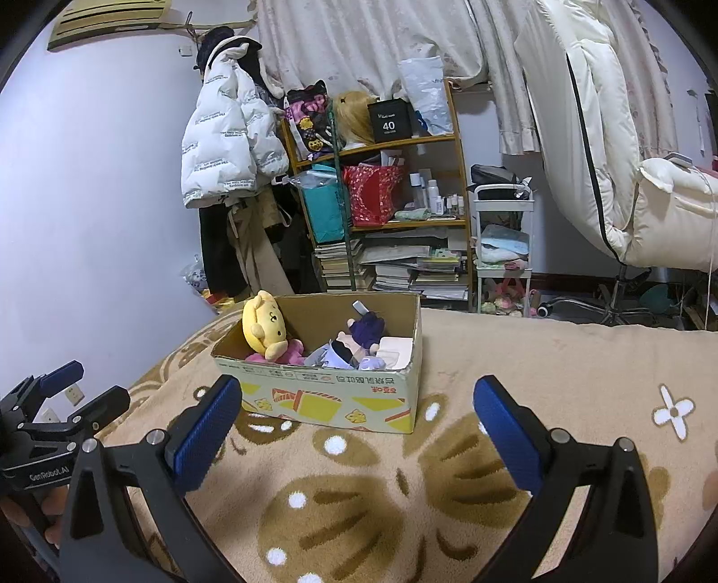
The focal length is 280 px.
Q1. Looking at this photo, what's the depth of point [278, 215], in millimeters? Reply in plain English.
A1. The camera is separated from point [278, 215] by 1216 mm.

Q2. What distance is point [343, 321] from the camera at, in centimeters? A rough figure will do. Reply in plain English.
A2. The estimated depth of point [343, 321] from the camera is 40 cm.

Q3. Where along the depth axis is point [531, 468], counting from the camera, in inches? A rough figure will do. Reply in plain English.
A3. The distance from the camera to point [531, 468] is 2 in.

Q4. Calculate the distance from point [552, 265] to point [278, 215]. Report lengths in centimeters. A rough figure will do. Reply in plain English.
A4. The vector from point [552, 265] to point [278, 215] has a length of 134 cm.

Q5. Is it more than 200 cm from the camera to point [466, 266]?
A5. No.

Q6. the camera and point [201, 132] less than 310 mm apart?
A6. No.

